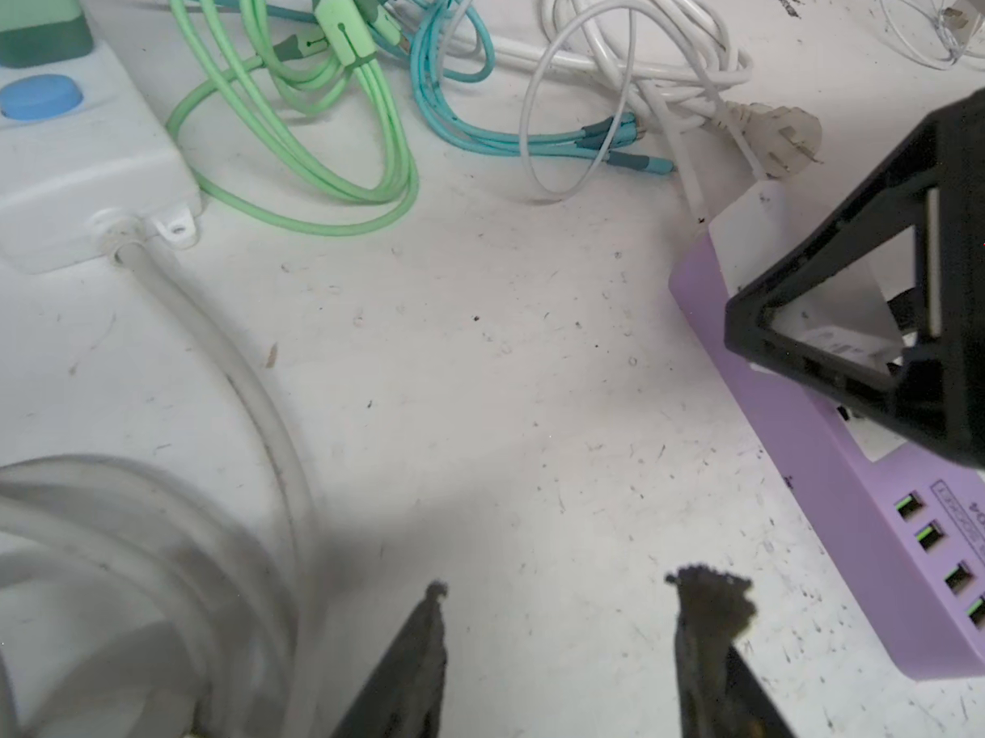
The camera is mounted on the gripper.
In this image, should the gripper shift left or right to narrow the gap between itself and the white power strip?
Options: right | left
-> left
Is it true that advancing the gripper 4 cm would make its fingertips overshoot the white power strip?
Options: No | Yes
-> No
